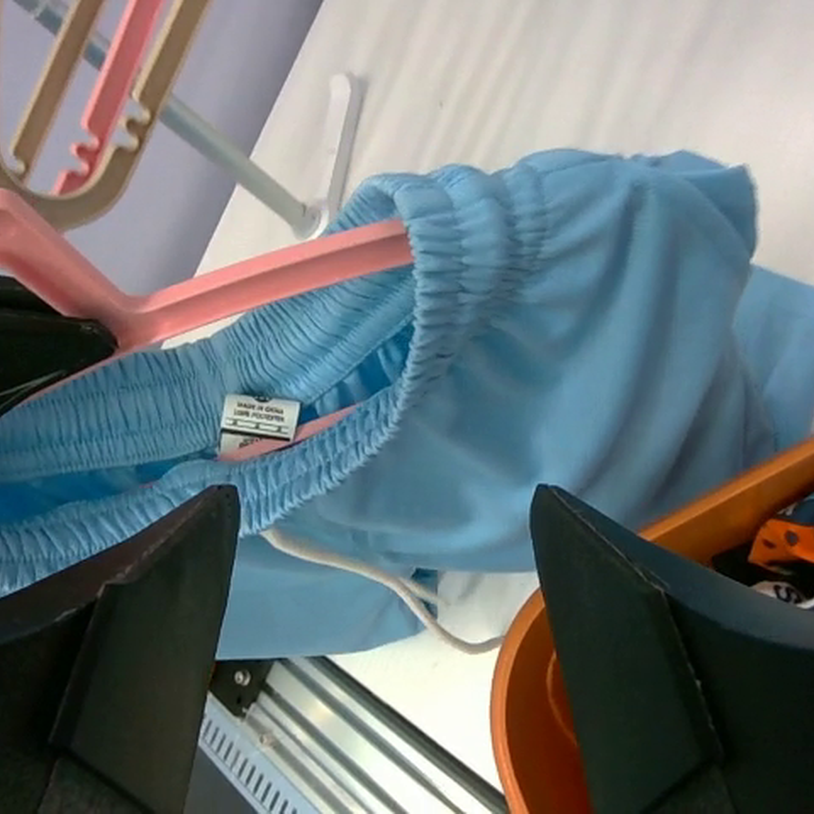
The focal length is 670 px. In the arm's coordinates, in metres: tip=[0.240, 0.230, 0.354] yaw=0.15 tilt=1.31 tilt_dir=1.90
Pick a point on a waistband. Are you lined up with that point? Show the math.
Waistband: pixel (350, 450)
Spot straight below the gripper: (694, 613)
Gap right in the image ≈ -0.050 m
Gap up in the image ≈ 0.036 m
Image right, in the arm's axes = (cos(yaw), sin(yaw)) = (cos(0.15), sin(0.15)) = (0.989, 0.149)
Image up, in the arm's axes = (-sin(yaw), cos(yaw)) = (-0.149, 0.989)
Move = gap right · image right + gap up · image up = -0.050 · (0.989, 0.149) + 0.036 · (-0.149, 0.989) = (-0.055, 0.028) m
New position = tip + move = (0.240, 0.230) + (-0.055, 0.028) = (0.185, 0.258) m
Length of the move = √((-0.055)² + 0.028²) = 0.062 m
Lined up (within 0.02 m)? 0.062 ≥ 0.02, so no
